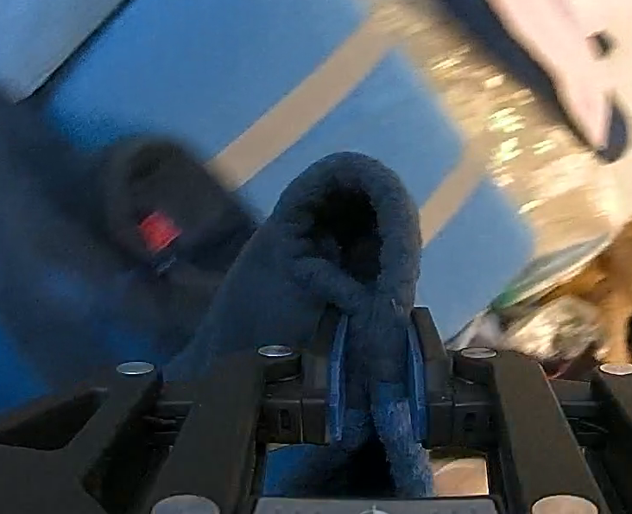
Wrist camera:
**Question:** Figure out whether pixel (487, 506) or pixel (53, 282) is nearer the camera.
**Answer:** Pixel (487, 506)

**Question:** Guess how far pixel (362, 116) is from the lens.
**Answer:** 66.2 centimetres

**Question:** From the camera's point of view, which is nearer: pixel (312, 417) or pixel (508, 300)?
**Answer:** Pixel (312, 417)

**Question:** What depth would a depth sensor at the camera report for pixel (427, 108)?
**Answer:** 70.1 centimetres

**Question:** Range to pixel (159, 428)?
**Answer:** 9.1 centimetres

